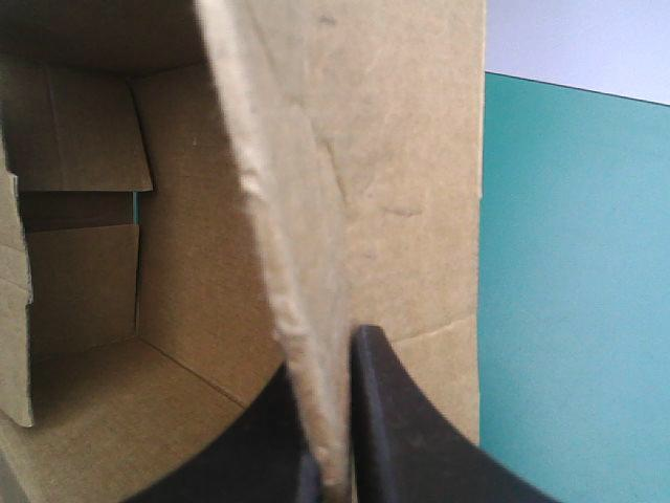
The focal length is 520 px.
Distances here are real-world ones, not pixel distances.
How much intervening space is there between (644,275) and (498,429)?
0.159 metres

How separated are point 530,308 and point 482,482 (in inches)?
14.53

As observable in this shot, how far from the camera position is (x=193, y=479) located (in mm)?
63

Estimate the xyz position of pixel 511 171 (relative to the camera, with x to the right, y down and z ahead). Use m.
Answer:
(0.159, -0.050, 0.466)

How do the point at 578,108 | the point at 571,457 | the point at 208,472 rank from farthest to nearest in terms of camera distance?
the point at 578,108, the point at 571,457, the point at 208,472

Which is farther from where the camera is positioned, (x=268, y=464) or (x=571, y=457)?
(x=571, y=457)

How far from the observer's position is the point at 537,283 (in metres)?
0.413

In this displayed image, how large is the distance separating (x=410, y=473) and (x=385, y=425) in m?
0.013

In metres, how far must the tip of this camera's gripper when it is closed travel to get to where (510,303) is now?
0.322

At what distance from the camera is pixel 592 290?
39.8 cm

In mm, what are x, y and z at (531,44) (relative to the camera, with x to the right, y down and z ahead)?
(201, -186, 532)

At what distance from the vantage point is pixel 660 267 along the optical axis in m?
0.391

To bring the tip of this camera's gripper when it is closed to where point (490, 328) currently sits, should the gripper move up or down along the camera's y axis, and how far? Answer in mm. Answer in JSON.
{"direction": "down", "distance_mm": 47}

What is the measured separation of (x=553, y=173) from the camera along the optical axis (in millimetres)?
453

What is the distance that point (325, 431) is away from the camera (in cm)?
7.4

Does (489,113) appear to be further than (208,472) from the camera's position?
Yes

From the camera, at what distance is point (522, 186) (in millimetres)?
456

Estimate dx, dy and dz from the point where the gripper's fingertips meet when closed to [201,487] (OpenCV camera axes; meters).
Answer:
(-0.017, -0.002, -0.062)

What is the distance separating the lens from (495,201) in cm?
45.7

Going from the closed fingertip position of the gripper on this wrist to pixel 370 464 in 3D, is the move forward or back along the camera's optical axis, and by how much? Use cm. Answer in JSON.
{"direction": "back", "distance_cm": 4.9}

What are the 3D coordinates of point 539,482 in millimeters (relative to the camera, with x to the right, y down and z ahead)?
(138, 171, 350)

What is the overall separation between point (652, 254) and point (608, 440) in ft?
0.472

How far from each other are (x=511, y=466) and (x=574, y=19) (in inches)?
16.92

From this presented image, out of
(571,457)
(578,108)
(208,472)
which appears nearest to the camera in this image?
(208,472)

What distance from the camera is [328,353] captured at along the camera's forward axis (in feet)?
0.270

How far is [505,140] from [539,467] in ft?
0.906

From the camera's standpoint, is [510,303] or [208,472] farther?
[510,303]
